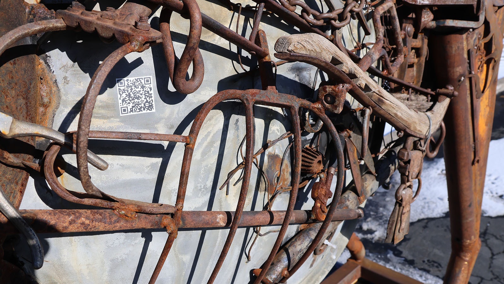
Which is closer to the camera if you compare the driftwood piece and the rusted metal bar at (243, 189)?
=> the rusted metal bar
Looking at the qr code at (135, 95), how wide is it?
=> about 4.7 centimetres
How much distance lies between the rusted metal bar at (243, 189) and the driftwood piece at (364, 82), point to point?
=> about 26.4 centimetres
